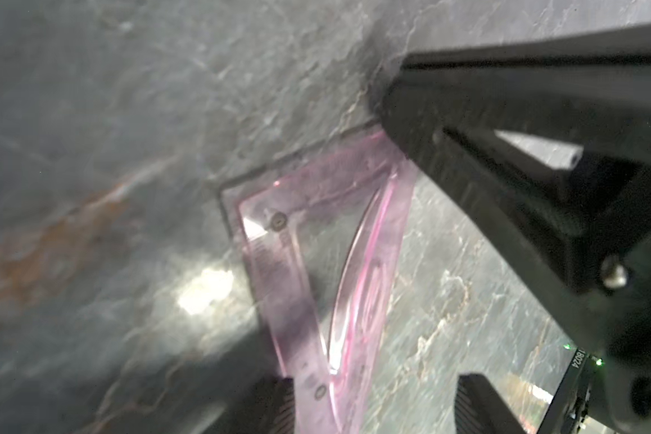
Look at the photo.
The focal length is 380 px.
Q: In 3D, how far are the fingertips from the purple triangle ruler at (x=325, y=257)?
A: 3.4 centimetres.
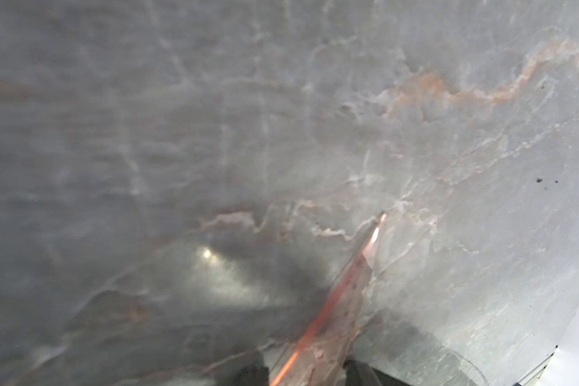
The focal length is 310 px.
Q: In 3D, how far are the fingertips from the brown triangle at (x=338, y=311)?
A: 2.5 centimetres.
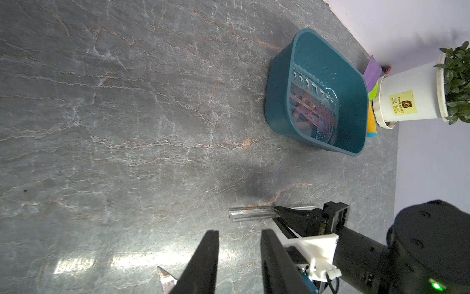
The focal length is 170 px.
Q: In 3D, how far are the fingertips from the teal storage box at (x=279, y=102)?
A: 19.4 centimetres.
